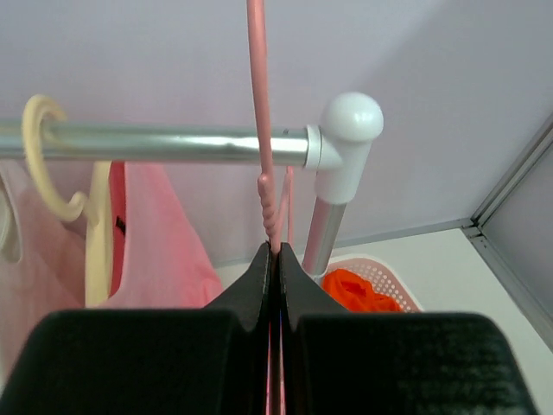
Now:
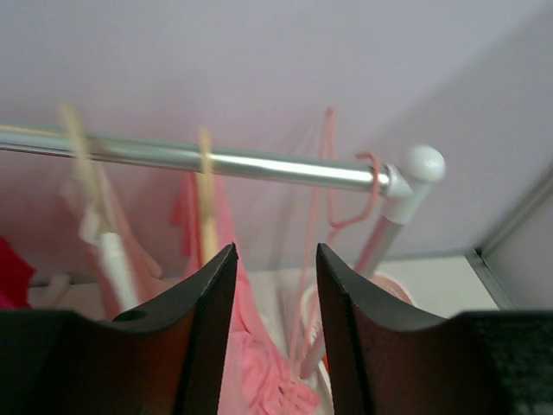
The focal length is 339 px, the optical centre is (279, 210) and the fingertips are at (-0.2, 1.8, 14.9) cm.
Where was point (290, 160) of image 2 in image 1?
[172, 131]
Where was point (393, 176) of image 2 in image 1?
[311, 141]
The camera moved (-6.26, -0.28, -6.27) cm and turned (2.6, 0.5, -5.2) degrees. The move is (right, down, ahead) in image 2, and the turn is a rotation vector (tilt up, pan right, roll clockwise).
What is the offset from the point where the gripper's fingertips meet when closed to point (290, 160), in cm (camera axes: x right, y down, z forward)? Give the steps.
In image 1: (172, 131)
Lens distortion: small
With the camera's turn undone = (172, 131) rotated by (-2.6, -0.5, 5.2) degrees = (177, 137)
Parallax in x = 177 − 290 = -113 px
Pixels from centre = 177 − 279 = -102 px
Depth = (focal length × move right − pixels from centre × move ahead) / parallax = (339 × (-6.26) − (-102) × (-6.27)) / (-113) = (-2122.14 − 639.54) / (-113) = -2761.68 / (-113) = 24.4 cm
Right of the camera = (x − centre x) × depth / focal length = (290 − 279) × 24.4 / 339 = 0.8 cm
Down from the camera = (y − centre y) × depth / focal length = (160 − 210) × 24.4 / 339 = -3.6 cm
From the fingertips = (right, down, depth) − fingertips = (0.8, -3.6, 24.4) − (-0.2, 1.8, 14.9) = (1.0, -5.4, 9.5) cm
Between the fingers? no
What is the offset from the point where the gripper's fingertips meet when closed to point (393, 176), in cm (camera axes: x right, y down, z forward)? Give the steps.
In image 1: (311, 141)
Lens distortion: small
With the camera's turn undone = (311, 141) rotated by (-2.6, -0.5, 5.2) degrees = (313, 160)
Parallax in x = 313 − 393 = -80 px
Pixels from centre = 313 − 279 = 34 px
Depth = (focal length × move right − pixels from centre × move ahead) / parallax = (339 × (-6.26) − 34 × (-6.27)) / (-80) = (-2122.14 − (-213.18)) / (-80) = -1908.96 / (-80) = 23.9 cm
Right of the camera = (x − centre x) × depth / focal length = (393 − 279) × 23.9 / 339 = 8.0 cm
Down from the camera = (y − centre y) × depth / focal length = (176 − 210) × 23.9 / 339 = -2.4 cm
From the fingertips = (right, down, depth) − fingertips = (8.0, -2.4, 23.9) − (-0.2, 1.8, 14.9) = (8.2, -4.2, 9.0) cm
Between the fingers? no
